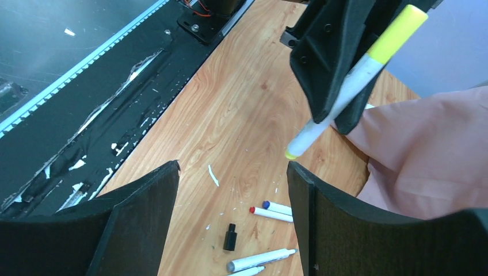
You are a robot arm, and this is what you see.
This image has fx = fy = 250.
Suppose the white pen seen at [255, 210] is pushed on its left side, camera view. Does it slide toward the yellow-capped pen seen at [411, 18]?
Yes

Does the yellow-capped pen seen at [411, 18] fall inside the right half of the frame?
Yes

Suppose the white pen seen at [255, 210] and the yellow-capped pen seen at [411, 18] were aligned directly in front of the lens, one behind the other. Which would hide the other, the yellow-capped pen seen at [411, 18] or the white pen seen at [255, 210]?
The yellow-capped pen

